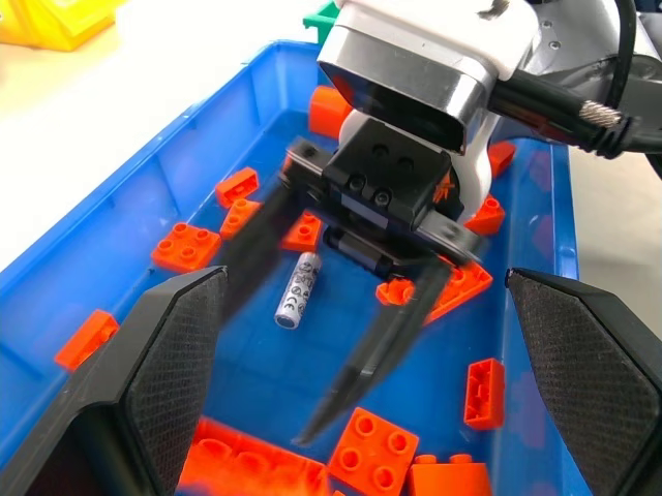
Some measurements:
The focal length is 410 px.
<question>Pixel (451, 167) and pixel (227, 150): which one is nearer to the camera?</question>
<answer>pixel (451, 167)</answer>
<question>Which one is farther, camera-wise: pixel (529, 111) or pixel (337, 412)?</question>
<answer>pixel (337, 412)</answer>
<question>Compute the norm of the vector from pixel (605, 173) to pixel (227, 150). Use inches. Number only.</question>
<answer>11.7</answer>
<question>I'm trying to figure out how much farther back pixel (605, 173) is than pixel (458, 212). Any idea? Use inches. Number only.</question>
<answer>6.7</answer>
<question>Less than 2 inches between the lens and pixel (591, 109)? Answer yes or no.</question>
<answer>no</answer>
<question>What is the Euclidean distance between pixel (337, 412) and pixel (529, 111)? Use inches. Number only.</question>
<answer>3.9</answer>
